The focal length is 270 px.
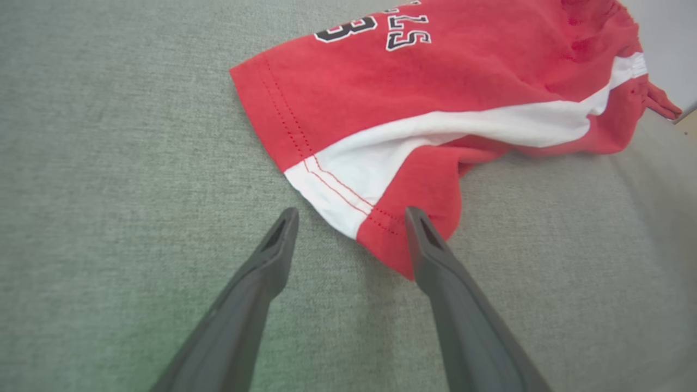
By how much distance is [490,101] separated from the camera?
0.490 feet

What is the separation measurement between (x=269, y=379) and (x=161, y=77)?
0.14 metres

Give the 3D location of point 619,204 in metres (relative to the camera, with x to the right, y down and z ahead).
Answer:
(0.211, -0.002, 0.193)

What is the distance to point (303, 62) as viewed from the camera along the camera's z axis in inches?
5.21

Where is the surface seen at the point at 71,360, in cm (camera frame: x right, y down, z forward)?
(-8.7, 4.9, 7.7)

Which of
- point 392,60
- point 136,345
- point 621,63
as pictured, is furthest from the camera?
point 621,63

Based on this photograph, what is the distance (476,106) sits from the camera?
149 millimetres

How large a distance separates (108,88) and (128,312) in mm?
102

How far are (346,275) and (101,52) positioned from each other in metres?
0.16

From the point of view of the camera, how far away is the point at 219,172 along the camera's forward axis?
11.3 centimetres

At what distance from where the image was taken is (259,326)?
7.1 cm

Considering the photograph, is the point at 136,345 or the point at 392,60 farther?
the point at 392,60

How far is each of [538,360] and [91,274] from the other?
18.8cm

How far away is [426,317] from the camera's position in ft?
0.37

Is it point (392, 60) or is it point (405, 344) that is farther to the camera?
point (392, 60)

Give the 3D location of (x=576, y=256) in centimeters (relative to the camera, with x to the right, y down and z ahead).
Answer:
(13.9, 3.0, 15.3)

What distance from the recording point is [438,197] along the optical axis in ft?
0.37

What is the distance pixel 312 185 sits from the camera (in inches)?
4.76

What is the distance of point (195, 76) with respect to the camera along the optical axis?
0.13 m

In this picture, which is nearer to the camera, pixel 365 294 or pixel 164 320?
pixel 164 320

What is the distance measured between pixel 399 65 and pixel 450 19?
53 millimetres

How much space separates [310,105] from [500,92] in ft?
0.36

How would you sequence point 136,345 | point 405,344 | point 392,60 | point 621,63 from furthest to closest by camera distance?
point 621,63, point 392,60, point 405,344, point 136,345
